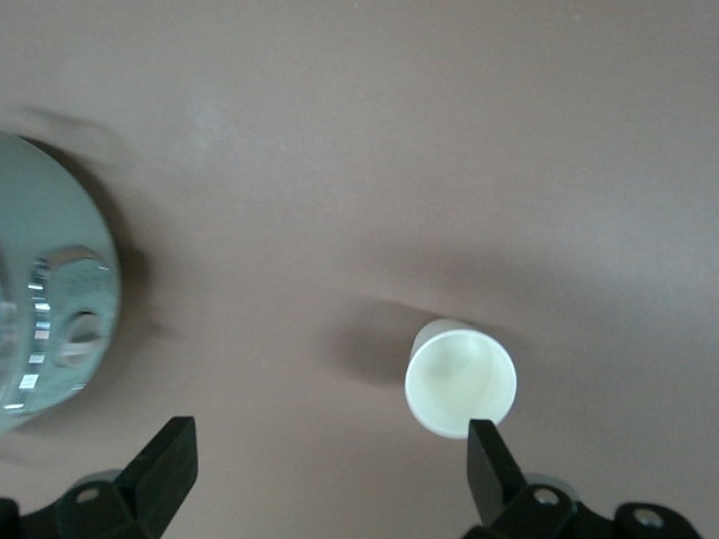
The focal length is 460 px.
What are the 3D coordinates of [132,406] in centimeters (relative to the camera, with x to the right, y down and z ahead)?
(-20.7, 12.5, 41.9)

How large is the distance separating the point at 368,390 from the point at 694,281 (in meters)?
0.29

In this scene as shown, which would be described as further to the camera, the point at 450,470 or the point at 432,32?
the point at 450,470

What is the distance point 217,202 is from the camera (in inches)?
15.44

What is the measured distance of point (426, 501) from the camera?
1.382ft

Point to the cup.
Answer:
(458, 377)

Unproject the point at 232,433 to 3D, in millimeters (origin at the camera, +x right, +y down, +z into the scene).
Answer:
(-116, 150, 419)

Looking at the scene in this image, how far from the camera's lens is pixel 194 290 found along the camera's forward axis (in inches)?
15.87

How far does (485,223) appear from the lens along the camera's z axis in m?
0.39

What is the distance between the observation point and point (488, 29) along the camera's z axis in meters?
0.37

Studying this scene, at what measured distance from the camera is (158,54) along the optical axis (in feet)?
1.24

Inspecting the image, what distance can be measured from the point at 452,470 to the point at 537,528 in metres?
0.35

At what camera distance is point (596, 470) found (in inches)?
16.20

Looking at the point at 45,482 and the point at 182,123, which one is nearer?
the point at 182,123

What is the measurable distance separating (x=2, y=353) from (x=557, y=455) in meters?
0.43

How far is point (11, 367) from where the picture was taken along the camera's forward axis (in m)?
0.28

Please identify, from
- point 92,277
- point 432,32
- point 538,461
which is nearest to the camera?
point 92,277

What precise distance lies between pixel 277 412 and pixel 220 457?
70 mm
